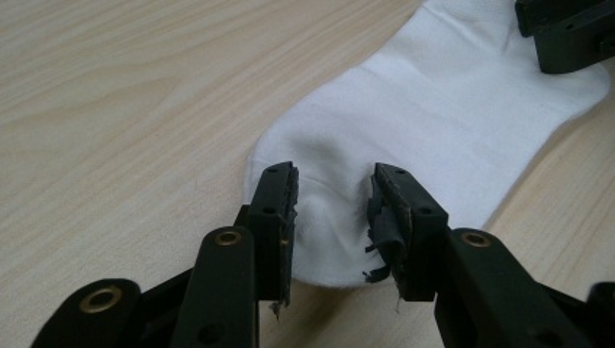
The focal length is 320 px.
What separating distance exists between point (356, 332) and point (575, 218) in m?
0.099

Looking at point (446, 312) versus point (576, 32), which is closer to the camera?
point (446, 312)

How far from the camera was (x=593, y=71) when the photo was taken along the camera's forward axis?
15.5 centimetres

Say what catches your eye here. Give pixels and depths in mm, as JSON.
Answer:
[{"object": "sock", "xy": [437, 122], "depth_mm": 127}]

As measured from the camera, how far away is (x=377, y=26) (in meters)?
0.169

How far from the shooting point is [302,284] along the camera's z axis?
9.4 centimetres

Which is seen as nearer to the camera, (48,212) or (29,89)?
(48,212)

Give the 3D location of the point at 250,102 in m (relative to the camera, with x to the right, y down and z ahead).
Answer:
(-0.025, -0.032, 0.139)

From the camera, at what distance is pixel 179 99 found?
0.137 metres

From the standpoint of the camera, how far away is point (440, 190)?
0.107m

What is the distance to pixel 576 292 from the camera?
0.110 meters

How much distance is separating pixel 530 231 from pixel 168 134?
147 mm

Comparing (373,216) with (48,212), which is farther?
(48,212)

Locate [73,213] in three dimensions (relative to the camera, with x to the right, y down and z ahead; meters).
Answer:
(-0.083, 0.014, 0.111)

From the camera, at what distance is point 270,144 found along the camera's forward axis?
0.110m

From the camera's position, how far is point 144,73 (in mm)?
143

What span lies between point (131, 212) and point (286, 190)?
6.6 cm

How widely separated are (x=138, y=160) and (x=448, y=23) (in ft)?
0.526
